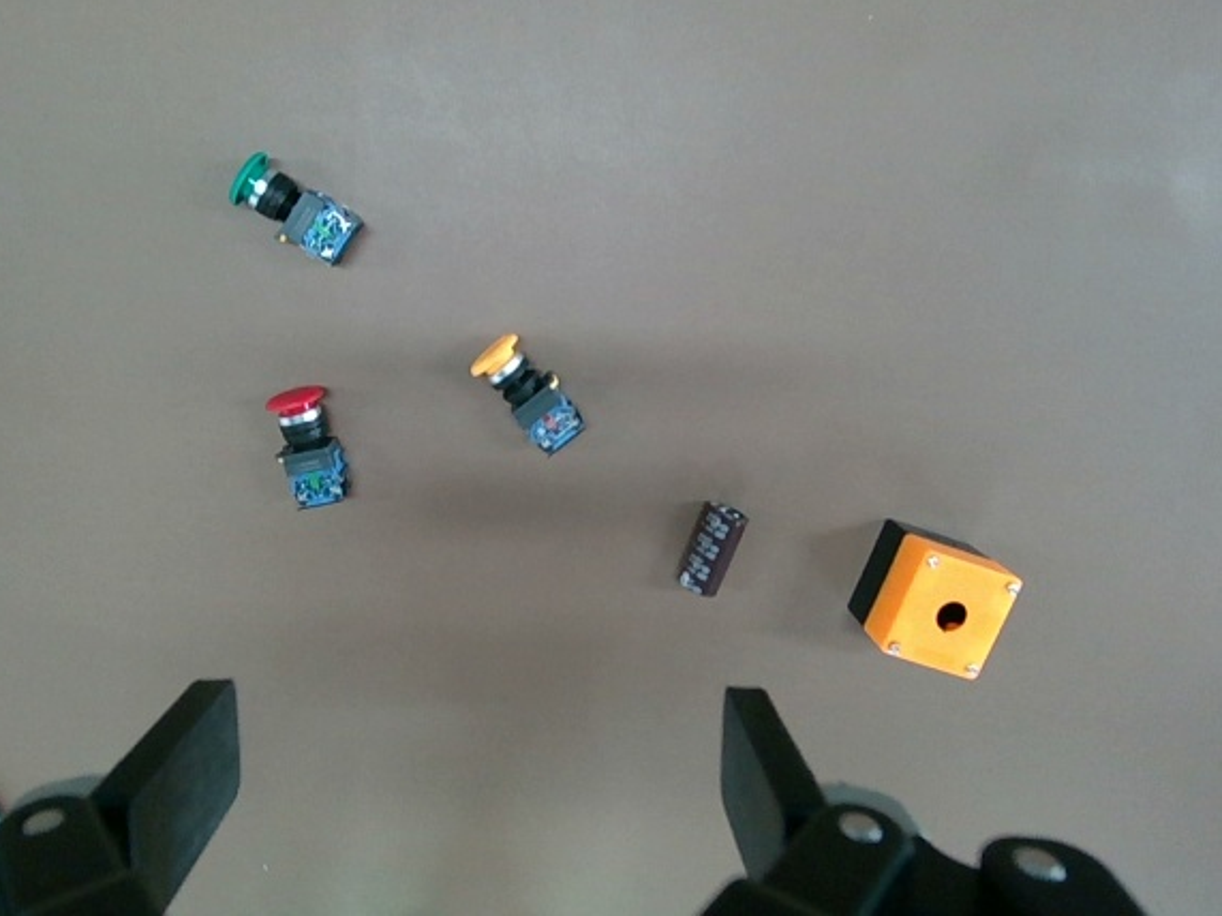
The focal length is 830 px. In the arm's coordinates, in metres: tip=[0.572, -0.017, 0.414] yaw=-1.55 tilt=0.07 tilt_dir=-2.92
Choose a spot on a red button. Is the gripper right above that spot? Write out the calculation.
Red button: pixel (296, 401)
Spot straight below the gripper: (512, 388)
Offset right in the image ≈ -0.142 m
Offset up in the image ≈ -0.006 m
Image right, in the arm's axes = (cos(yaw), sin(yaw)) = (cos(-1.55), sin(-1.55)) = (0.021, -1.000)
Image up, in the arm's axes = (-sin(yaw), cos(yaw)) = (1.000, 0.021)
Move = offset right * image right + offset up * image up = -0.142 * (0.021, -1.000) + (-0.006) * (1.000, 0.021) = (-0.009, 0.142) m
Target = tip + move = (0.572, -0.017) + (-0.009, 0.142) = (0.563, 0.125) m
Distance to move = sqrt((-0.009)^2 + 0.142^2) = 0.142 m
Lined up (within 0.02 m)? 0.142 >= 0.02, so no
